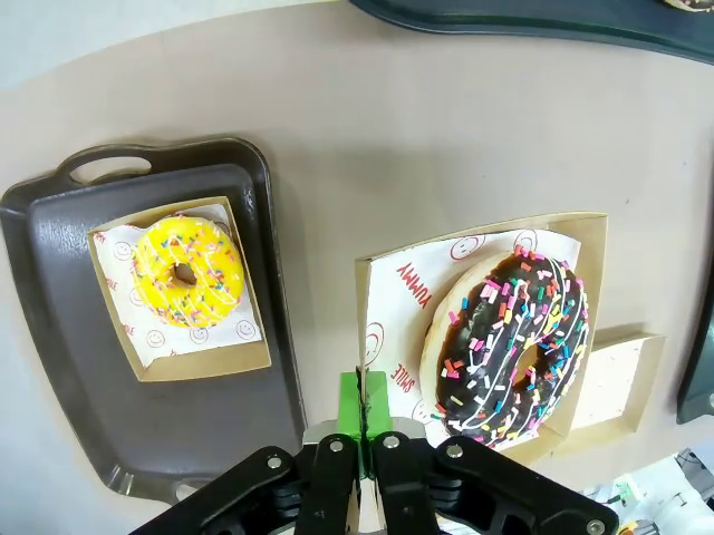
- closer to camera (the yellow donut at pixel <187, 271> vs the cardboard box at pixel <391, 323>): the cardboard box
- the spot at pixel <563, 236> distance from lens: 0.167 m
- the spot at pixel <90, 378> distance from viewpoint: 0.367 m
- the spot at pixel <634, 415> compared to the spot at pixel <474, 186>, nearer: the spot at pixel <474, 186>
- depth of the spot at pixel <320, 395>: 0.380 m
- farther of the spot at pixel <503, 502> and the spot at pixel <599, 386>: the spot at pixel <599, 386>
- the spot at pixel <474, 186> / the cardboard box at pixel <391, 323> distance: 0.213 m
